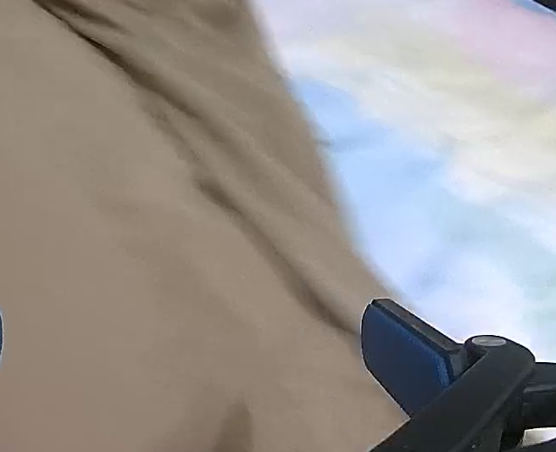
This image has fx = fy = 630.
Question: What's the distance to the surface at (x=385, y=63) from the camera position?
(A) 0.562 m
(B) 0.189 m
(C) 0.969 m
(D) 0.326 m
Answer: A

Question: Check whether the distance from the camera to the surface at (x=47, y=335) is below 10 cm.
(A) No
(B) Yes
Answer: A

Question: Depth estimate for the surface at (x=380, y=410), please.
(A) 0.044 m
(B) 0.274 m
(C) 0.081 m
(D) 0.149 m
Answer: B

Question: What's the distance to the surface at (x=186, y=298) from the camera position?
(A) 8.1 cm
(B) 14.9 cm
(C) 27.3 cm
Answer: C

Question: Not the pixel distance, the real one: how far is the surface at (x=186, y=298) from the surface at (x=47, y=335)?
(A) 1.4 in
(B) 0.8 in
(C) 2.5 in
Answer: C

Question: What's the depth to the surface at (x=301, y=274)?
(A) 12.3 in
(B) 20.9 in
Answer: A

